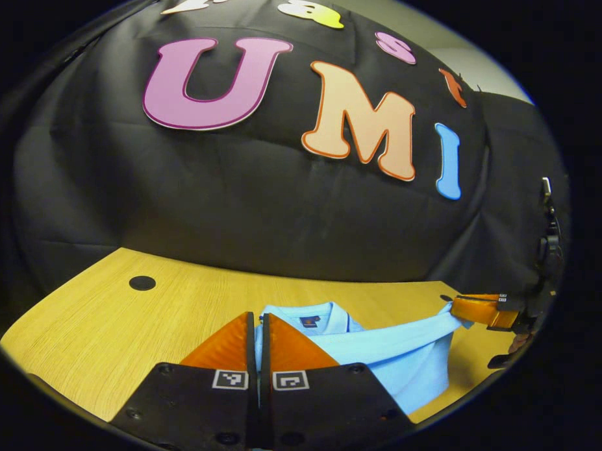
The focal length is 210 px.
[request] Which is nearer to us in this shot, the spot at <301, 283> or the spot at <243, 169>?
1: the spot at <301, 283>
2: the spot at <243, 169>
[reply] 2
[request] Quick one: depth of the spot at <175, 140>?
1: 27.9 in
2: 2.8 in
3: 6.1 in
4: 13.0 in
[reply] 4
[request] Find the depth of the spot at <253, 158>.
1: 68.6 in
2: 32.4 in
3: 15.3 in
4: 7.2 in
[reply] 3
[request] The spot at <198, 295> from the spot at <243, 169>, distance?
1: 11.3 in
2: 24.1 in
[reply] 1
